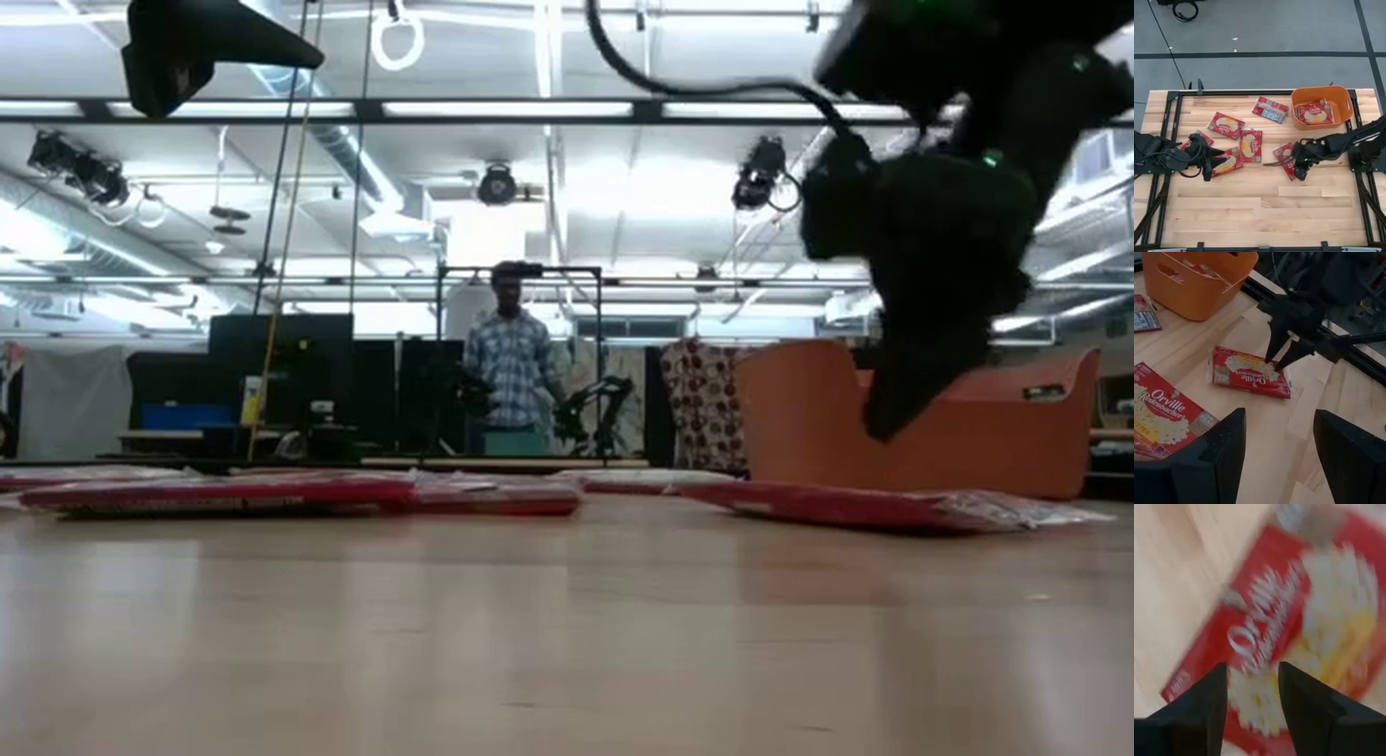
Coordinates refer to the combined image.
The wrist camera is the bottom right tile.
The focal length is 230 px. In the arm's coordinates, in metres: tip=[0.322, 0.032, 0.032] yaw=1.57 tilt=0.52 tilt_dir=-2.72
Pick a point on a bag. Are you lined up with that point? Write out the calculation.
Bag: pixel (1305, 637)
Going straight down, the gripper lands at: (1261, 668)
Error right in the picture ≈ 0.026 m
Error up in the picture ≈ 0.018 m
Picture right, in the arm's axes = (cos(yaw), sin(yaw)) = (cos(1.57), sin(1.57)) = (0.001, 1.000)
Picture up, in the arm's axes = (-sin(yaw), cos(yaw)) = (-1.000, 0.001)
Move = error right × picture right + error up × picture up = 0.026 × (0.001, 1.000) + 0.018 × (-1.000, 0.001) = (-0.018, 0.026) m
Goal = tip + move = (0.322, 0.032) + (-0.018, 0.026) = (0.304, 0.058) m
Distance to move = √((-0.018)² + 0.026²) = 0.032 m
Lined up (within 0.02 m)? 0.032 ≥ 0.02, so no
